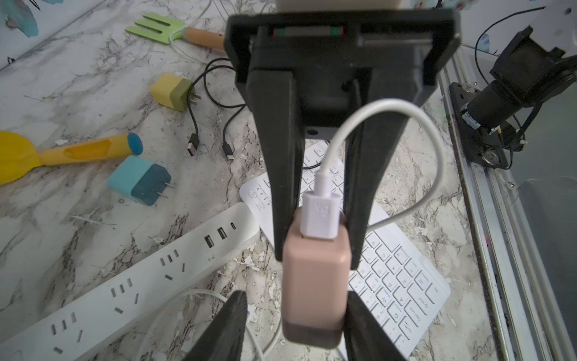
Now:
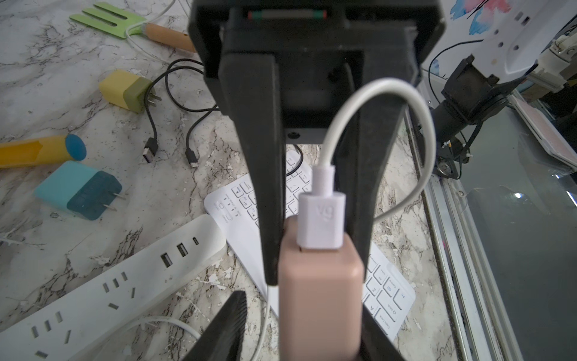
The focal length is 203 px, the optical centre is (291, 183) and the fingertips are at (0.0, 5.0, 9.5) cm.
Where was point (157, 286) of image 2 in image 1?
[202, 263]
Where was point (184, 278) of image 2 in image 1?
[224, 258]
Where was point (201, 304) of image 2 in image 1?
[238, 282]
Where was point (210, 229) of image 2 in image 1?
[245, 216]
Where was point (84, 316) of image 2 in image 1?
[147, 283]
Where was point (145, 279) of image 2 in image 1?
[192, 257]
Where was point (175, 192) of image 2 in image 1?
[214, 182]
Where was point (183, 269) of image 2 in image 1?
[223, 250]
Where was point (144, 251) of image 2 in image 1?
[191, 233]
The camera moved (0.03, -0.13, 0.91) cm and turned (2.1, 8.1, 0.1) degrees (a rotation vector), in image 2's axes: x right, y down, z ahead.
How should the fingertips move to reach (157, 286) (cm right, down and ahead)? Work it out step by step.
Match in image 1: (202, 263)
Lens distortion: small
With the camera's turn undone = (202, 263) rotated by (-2.1, -8.1, -0.1) degrees = (164, 279)
Parallax in x = 164 − 157 = 7 px, too small to triangulate
Depth by eye ≈ 17.0 cm
Right of the camera ≈ -11.2 cm
Down from the camera ≈ 8.1 cm
From the fingertips = (right, down, depth) − fingertips = (-11.2, 8.1, 17.0) − (0.0, 5.0, 9.5) = (-11.2, 3.1, 7.5) cm
Is that point where the fingertips would close? no
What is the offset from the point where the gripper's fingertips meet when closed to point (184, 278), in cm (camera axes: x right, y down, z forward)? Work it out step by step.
Match in image 1: (224, 258)
Lens distortion: small
With the camera's turn undone = (224, 258) rotated by (-2.1, -8.1, -0.1) degrees = (189, 272)
Parallax in y = 272 − 278 = -6 px, too small to triangulate
Depth by eye ≈ 18.0 cm
Right of the camera ≈ -9.5 cm
Down from the camera ≈ 7.9 cm
From the fingertips = (right, down, depth) − fingertips = (-9.5, 7.9, 18.0) − (0.0, 5.0, 9.5) = (-9.5, 2.9, 8.5) cm
Is that point where the fingertips would close? no
